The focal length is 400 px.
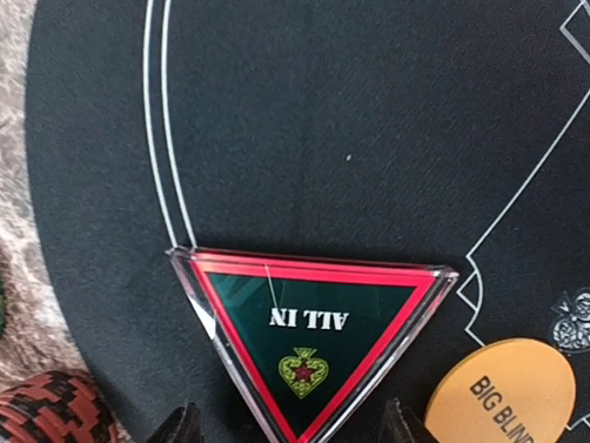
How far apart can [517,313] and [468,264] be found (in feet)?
0.070

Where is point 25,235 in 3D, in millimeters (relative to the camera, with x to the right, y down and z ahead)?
(-87, 4, 110)

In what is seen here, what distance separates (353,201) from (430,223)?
21 millimetres

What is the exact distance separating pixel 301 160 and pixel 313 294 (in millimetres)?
33

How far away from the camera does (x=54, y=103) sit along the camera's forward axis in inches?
4.07

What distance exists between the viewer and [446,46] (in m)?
0.094

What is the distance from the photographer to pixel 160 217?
0.103m

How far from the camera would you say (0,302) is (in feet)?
0.362

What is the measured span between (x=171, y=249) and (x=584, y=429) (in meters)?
0.144

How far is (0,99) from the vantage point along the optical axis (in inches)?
4.21

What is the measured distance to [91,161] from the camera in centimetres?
10.4

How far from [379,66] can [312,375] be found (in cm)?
8.1

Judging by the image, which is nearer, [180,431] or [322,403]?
[180,431]

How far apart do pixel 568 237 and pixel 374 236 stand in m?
0.057

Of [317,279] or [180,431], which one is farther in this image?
[317,279]

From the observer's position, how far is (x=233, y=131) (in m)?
0.100

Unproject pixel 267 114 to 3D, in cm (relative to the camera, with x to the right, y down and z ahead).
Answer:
(-0.7, -2.7, 9.9)

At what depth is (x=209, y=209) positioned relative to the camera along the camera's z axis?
10.2 centimetres

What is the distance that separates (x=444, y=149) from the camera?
3.78 inches

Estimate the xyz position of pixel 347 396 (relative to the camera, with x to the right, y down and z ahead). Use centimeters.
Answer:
(1.4, 4.7, 10.0)
